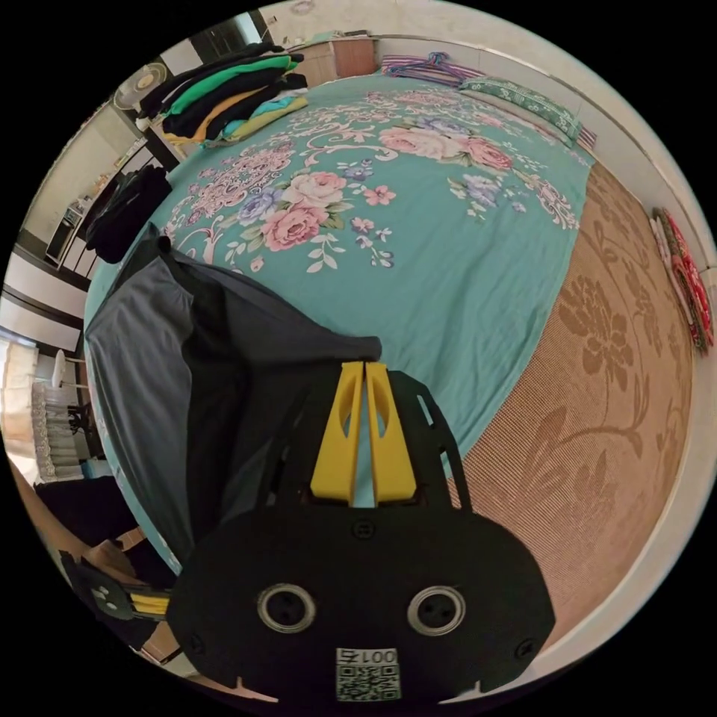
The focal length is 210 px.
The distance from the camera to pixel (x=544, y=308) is 227 mm.
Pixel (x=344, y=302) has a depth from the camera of 248 mm.
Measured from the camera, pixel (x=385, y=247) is 257 mm away.
